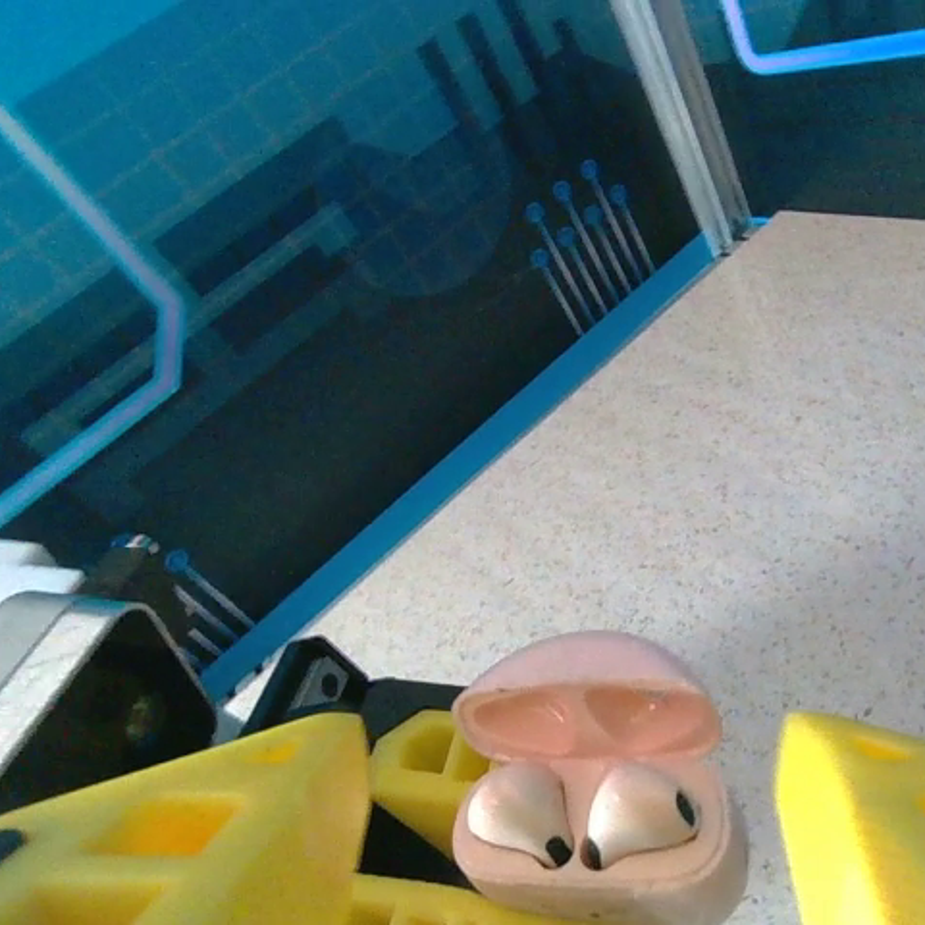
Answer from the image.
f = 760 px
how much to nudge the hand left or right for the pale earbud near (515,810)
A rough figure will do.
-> left: 9 millimetres
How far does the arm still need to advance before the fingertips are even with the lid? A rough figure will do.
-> 27 millimetres
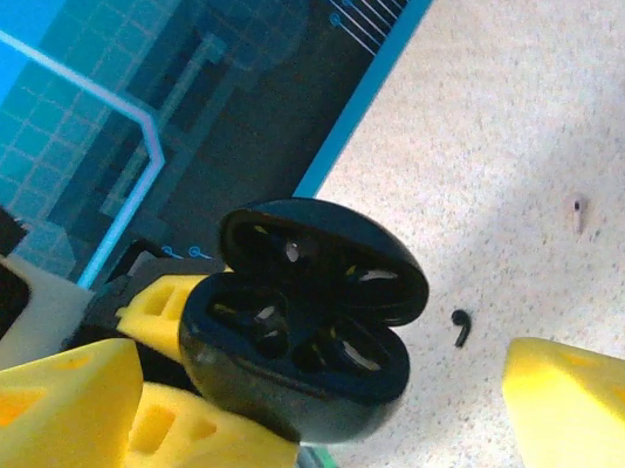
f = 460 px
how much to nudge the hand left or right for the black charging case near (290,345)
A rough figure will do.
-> left: 6 millimetres
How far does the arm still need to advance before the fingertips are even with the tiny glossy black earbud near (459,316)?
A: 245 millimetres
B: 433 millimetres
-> A
